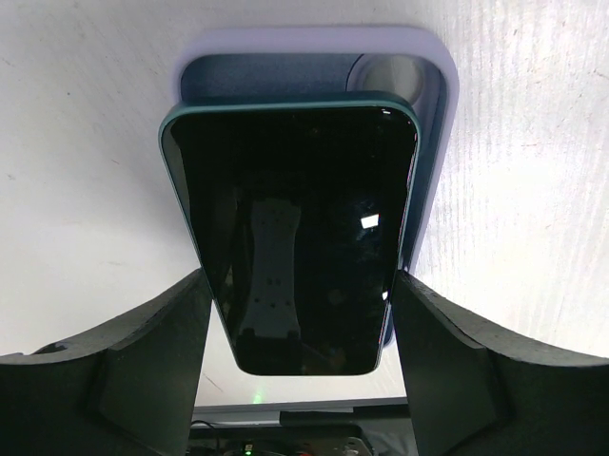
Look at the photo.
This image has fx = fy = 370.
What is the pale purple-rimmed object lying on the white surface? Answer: It looks like a phone case with a lavender rim.
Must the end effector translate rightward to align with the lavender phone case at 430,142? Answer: yes
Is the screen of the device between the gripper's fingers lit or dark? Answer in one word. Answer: Dark
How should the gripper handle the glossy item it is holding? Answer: Grip it gently but firmly by its side edges so that it doesn't slip or get scratched.
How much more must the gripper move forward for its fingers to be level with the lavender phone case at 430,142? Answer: 1.1 cm
